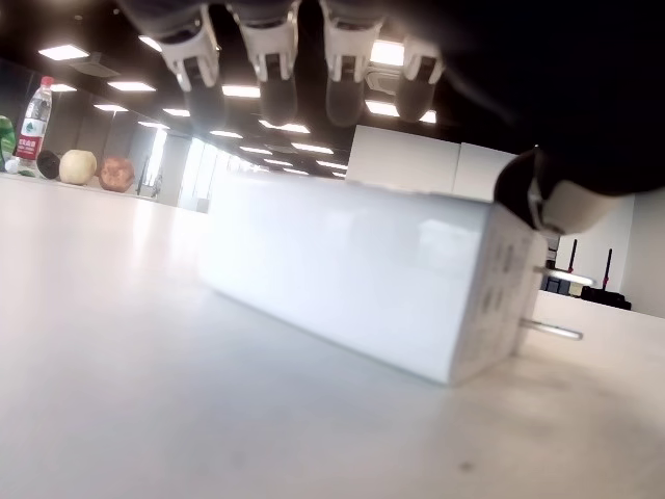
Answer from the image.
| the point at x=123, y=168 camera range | 71.9 cm. |
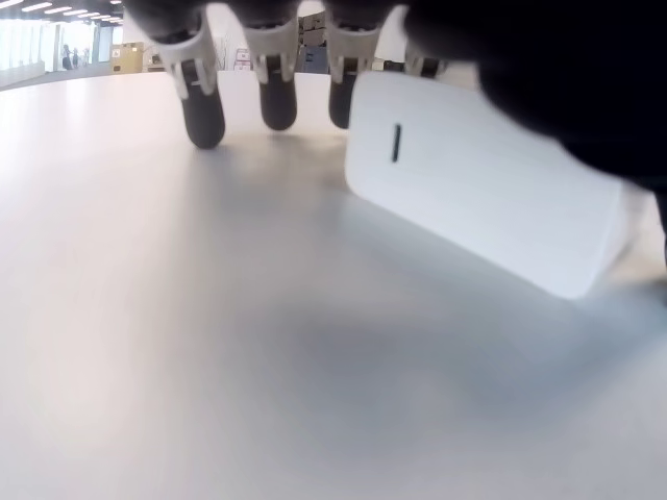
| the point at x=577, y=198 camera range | 5.6 cm. |
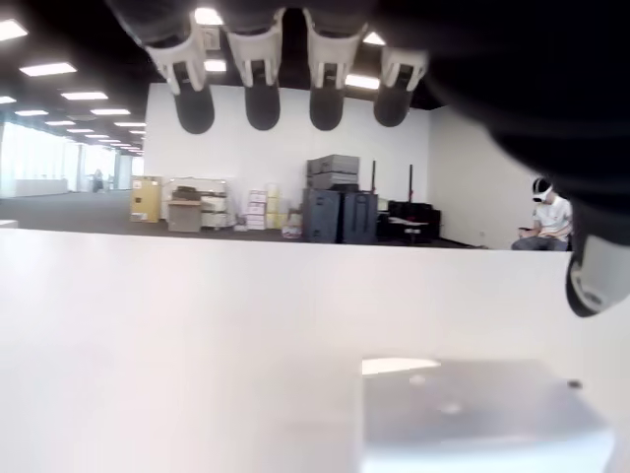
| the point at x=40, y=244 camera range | 41.4 cm. |
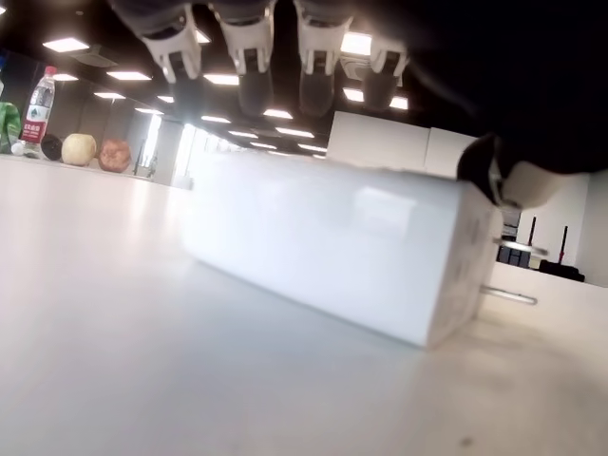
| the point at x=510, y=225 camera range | 465.8 cm. |
